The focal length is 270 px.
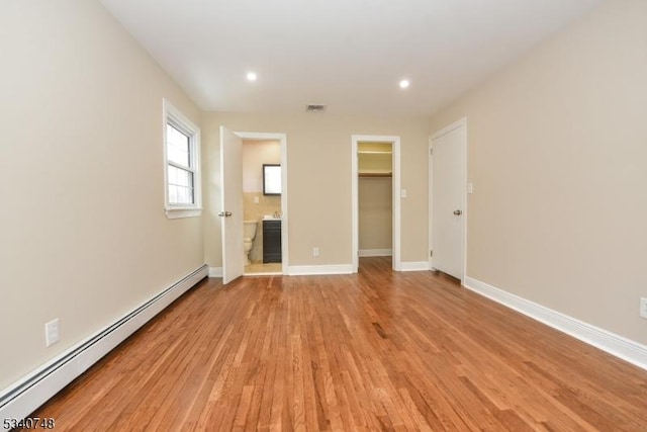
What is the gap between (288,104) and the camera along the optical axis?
138 inches

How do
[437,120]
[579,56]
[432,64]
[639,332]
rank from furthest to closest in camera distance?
[437,120] > [432,64] > [579,56] > [639,332]

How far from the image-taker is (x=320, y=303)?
2711 millimetres

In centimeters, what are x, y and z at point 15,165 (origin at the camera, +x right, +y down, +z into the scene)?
(-138, -23, 120)

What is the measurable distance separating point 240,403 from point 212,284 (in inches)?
92.1

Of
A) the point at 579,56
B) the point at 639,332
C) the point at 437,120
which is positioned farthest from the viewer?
the point at 437,120

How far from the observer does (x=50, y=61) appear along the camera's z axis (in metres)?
1.39

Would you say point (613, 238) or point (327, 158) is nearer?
point (613, 238)

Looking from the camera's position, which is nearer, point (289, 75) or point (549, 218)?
point (549, 218)

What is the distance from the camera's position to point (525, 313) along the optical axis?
240 centimetres

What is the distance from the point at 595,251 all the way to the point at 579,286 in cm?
29

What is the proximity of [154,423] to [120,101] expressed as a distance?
2.08m

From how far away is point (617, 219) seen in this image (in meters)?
1.73

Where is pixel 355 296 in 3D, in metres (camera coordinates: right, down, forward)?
(0.34, 0.87, 2.89)

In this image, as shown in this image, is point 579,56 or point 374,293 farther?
point 374,293

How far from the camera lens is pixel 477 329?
210 cm

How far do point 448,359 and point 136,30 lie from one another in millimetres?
3228

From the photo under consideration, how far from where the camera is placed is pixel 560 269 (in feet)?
6.92

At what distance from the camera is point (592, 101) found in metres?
1.87

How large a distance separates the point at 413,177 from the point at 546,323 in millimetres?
2423

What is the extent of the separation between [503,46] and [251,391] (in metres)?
3.16

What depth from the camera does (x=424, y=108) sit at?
370cm

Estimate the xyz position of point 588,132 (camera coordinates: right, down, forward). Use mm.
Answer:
(1875, -593, 1896)
